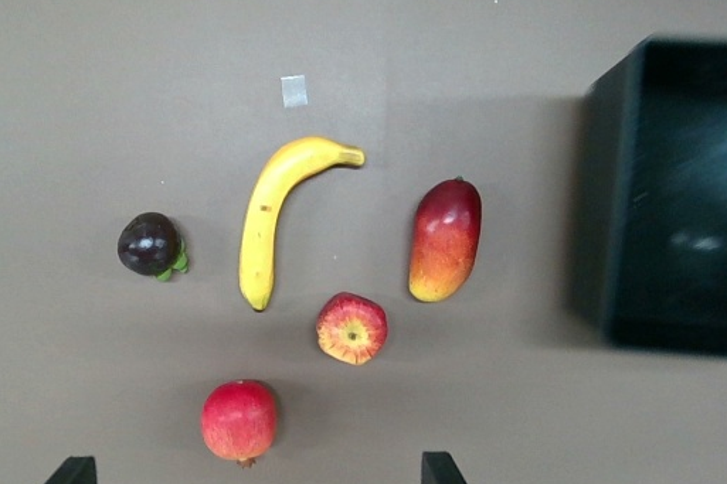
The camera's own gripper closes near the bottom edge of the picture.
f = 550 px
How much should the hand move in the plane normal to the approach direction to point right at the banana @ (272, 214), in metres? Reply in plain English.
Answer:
Aligning the claw with the banana @ (272, 214) in the gripper's own frame takes 0.014 m left and 0.073 m up.
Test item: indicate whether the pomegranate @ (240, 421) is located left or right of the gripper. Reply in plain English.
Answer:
Looks like left.
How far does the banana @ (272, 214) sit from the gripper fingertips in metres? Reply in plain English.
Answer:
Around 0.383 m to the banana @ (272, 214).
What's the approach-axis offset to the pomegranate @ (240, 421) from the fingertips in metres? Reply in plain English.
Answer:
Looks like 0.352 m.
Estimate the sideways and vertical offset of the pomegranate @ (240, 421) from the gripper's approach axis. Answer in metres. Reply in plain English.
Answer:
Move the gripper 0.045 m left and 0.124 m down.
